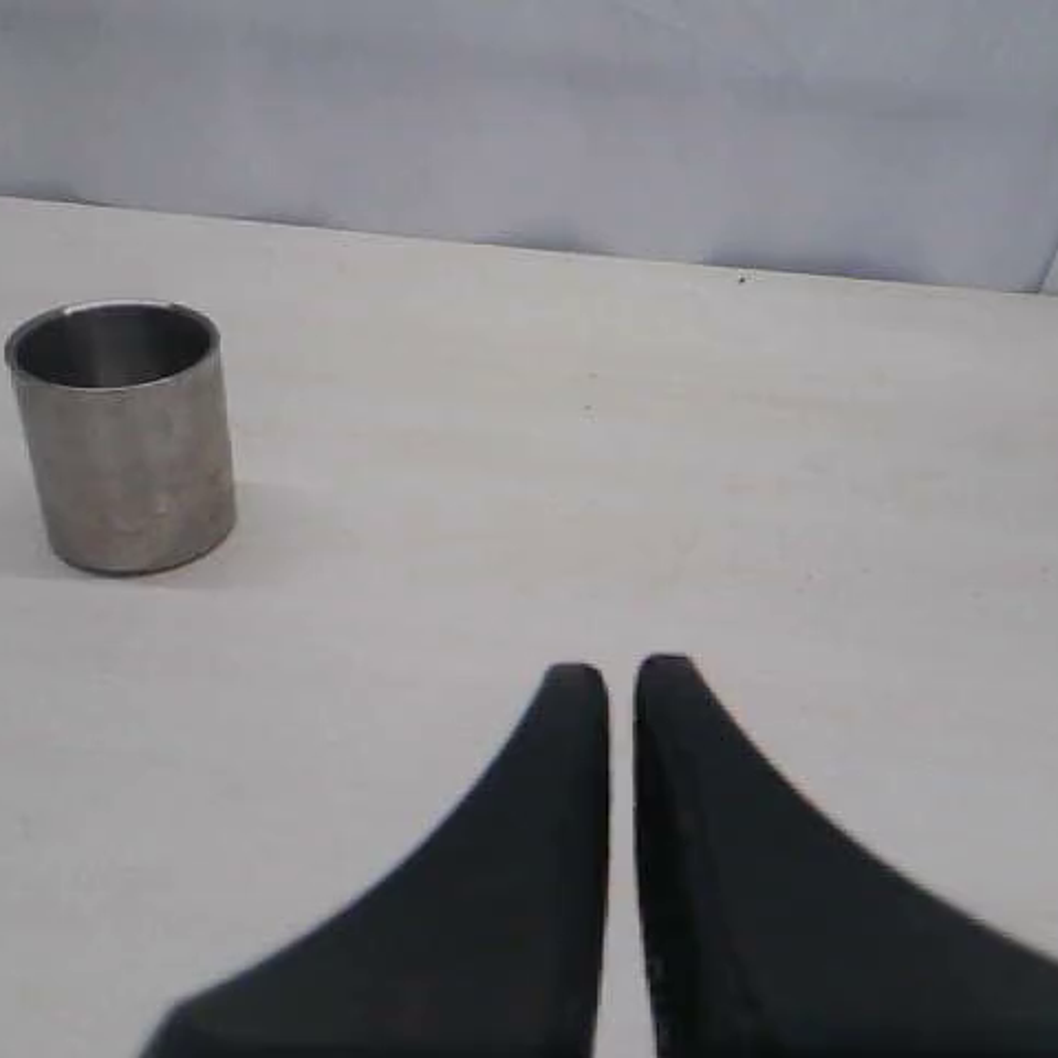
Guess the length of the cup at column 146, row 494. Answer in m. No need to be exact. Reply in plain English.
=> Roughly 0.10 metres at its longest.
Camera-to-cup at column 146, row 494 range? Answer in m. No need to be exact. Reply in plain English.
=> I'd estimate 0.40 metres.
